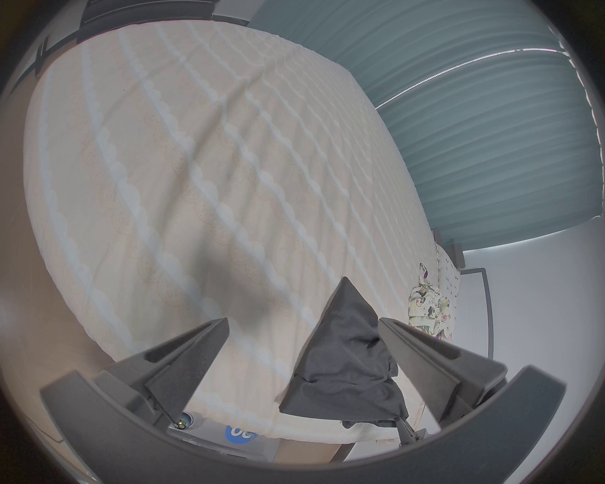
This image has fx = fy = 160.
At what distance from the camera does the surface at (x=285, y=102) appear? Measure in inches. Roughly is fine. ~10 in.
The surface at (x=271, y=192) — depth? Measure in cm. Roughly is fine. ~21 cm.
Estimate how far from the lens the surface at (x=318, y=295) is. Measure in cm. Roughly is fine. ~23 cm.
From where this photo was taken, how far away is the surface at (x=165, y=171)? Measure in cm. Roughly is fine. ~12 cm.
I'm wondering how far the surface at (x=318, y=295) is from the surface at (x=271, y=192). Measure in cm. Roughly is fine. ~16 cm.
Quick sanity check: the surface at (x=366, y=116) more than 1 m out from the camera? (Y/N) N.
